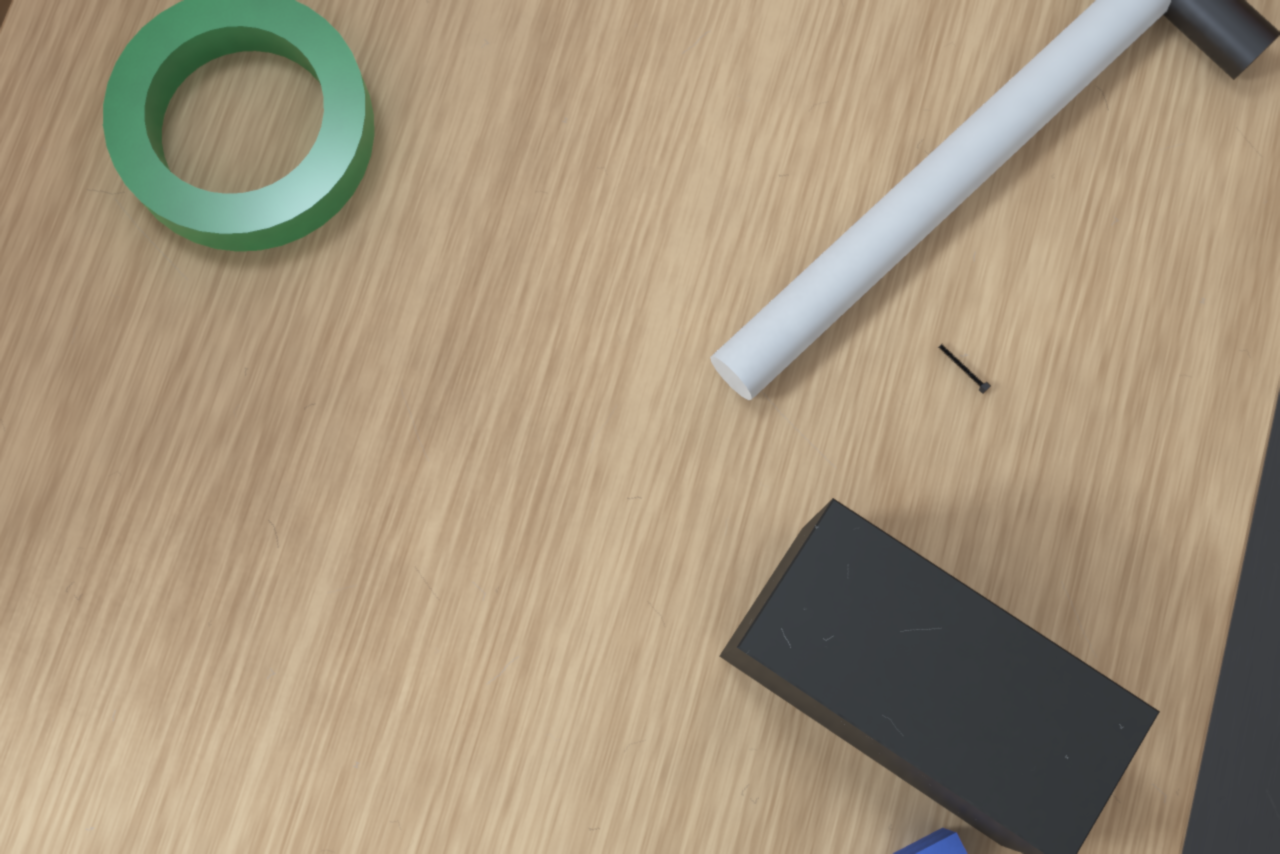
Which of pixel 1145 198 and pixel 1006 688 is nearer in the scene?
pixel 1006 688

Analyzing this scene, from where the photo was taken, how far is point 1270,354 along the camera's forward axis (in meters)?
0.62

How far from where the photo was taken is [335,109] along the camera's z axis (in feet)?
2.00

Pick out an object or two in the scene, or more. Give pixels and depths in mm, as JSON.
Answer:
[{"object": "bolt", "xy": [966, 370], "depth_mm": 614}, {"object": "box", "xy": [940, 685], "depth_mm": 503}]

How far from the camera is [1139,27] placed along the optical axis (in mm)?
629

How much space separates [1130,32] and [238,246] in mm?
398

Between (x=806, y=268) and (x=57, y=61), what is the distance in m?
0.34

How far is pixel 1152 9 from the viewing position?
2.060 feet

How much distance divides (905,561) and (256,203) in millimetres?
306

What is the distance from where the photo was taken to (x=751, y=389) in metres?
0.59

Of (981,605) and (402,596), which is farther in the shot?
(402,596)

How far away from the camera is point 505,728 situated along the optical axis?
1.921ft

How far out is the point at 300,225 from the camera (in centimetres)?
61.2

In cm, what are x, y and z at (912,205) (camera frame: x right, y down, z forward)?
(11.5, -9.3, 60.5)

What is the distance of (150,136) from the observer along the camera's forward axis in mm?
613

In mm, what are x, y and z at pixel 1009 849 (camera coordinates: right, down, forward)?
(149, 171, 580)

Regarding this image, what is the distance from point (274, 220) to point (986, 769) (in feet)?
1.17
